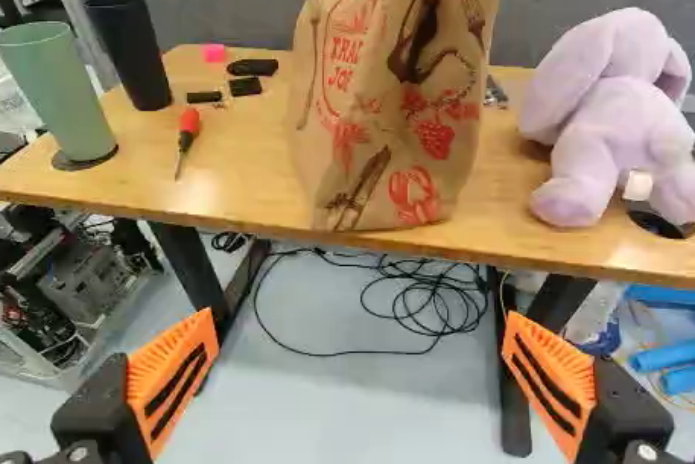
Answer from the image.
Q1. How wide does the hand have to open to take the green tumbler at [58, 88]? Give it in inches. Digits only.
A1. 3.2

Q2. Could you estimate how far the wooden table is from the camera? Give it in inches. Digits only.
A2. 18.9

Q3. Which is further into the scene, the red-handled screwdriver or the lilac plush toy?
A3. red-handled screwdriver

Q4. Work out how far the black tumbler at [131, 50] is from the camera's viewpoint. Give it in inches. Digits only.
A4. 23.4

